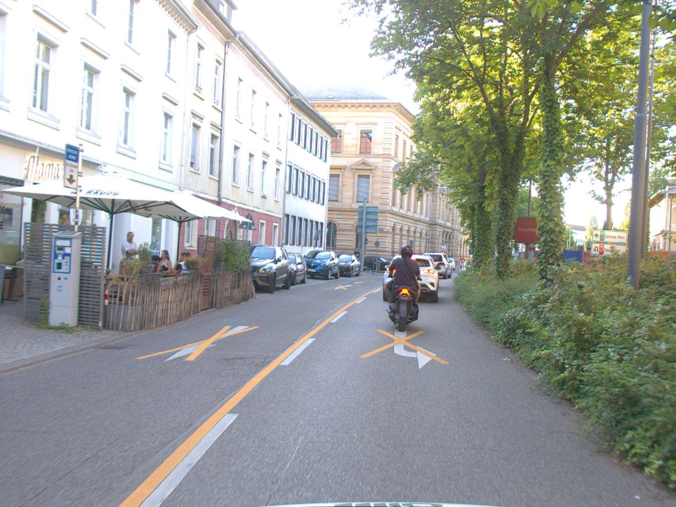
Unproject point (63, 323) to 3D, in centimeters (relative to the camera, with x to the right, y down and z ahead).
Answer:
(-492, 119, 1236)

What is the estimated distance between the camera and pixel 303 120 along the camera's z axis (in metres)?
50.7

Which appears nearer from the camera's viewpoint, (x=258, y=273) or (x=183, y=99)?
(x=258, y=273)

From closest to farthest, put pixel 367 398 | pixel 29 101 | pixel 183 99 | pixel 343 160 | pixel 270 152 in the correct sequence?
pixel 367 398, pixel 29 101, pixel 183 99, pixel 270 152, pixel 343 160

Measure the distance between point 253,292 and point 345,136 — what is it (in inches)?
2021

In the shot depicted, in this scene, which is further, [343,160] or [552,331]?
[343,160]

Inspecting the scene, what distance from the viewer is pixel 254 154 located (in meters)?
38.7

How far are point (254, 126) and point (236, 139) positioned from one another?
11.9ft

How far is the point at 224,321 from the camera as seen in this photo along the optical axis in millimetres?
15423

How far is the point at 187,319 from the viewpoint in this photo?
15.7 meters

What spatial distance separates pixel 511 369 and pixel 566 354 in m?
1.84

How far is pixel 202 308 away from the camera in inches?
668

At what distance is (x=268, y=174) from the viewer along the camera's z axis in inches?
1663

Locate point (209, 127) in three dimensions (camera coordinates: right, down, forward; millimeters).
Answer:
(-5960, -5569, 31866)

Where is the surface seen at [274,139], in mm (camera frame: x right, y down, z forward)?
(-4031, -6905, 43405)

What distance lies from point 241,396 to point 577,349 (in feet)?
12.0

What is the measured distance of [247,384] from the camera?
796 centimetres

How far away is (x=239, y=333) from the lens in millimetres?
13141

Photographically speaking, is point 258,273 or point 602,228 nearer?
point 258,273

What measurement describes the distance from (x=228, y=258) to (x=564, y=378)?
13.5 m

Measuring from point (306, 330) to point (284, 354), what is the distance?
3465mm

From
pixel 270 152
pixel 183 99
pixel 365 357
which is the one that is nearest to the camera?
pixel 365 357

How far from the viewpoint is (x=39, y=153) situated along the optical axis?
1707 centimetres
